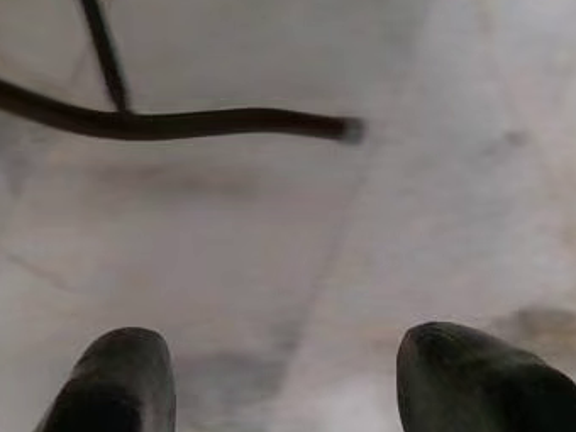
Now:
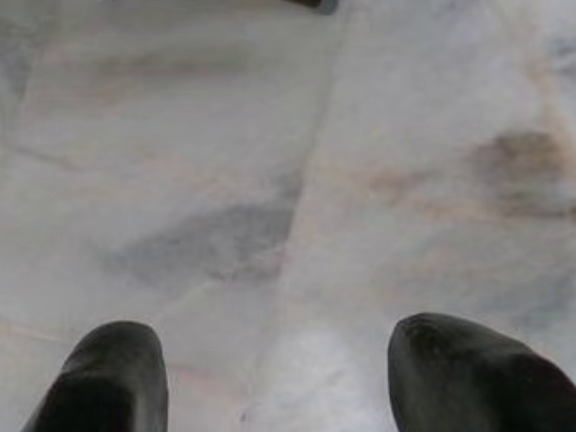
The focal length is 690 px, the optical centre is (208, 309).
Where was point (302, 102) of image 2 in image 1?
[311, 243]
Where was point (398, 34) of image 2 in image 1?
[426, 177]
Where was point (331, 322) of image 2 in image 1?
out of view
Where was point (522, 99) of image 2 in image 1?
[554, 269]
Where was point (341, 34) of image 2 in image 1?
[363, 169]
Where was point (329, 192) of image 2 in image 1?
[328, 350]
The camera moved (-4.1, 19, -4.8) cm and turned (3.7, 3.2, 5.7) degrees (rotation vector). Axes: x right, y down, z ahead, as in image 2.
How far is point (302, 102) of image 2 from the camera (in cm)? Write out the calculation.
Same point in image 1: (311, 243)
Lens distortion: small
With the camera's turn undone = (311, 243) rotated by (-3.7, -3.2, -5.7) degrees = (267, 280)
Disparity in y = 280 − 102 = 178 px
Pixels from centre = 280 − 309 = -29 px
Depth = (focal length × move down − pixels from centre × move ahead) ÷ disparity = (690 × 19 − (-29) × (-4.8)) ÷ 178 = (13110 − 139.2) ÷ 178 = 12970.8 ÷ 178 = 72.9 cm
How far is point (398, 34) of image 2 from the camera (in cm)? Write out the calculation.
Same point in image 1: (426, 177)
Lens distortion: small
With the camera's turn undone = (426, 177) rotated by (-3.7, -3.2, -5.7) degrees = (371, 206)
Disparity in y = 206 − 34 = 172 px
Pixels from centre = 206 − 309 = -103 px
Depth = (focal length × move down − pixels from centre × move ahead) ÷ disparity = (690 × 19 − (-103) × (-4.8)) ÷ 172 = (13110 − 494.4) ÷ 172 = 12615.6 ÷ 172 = 73.3 cm
